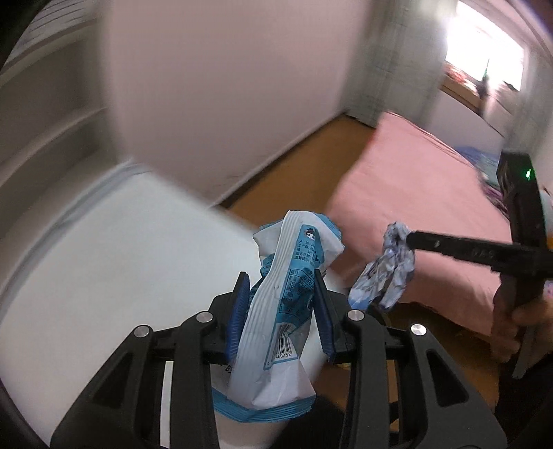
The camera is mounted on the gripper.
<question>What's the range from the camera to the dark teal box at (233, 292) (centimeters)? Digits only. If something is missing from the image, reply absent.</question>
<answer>absent</answer>
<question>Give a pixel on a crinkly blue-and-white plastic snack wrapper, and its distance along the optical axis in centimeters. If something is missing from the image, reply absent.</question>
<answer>(280, 311), 9.4 cm</answer>
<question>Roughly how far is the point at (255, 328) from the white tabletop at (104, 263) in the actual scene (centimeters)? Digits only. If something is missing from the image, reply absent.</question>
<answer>25.4</answer>
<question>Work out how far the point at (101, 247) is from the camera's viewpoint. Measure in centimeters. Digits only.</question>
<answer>22.4</answer>
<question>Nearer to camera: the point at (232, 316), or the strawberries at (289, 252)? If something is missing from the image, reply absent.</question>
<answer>absent</answer>
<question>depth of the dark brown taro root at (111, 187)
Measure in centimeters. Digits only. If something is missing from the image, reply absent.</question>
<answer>absent</answer>
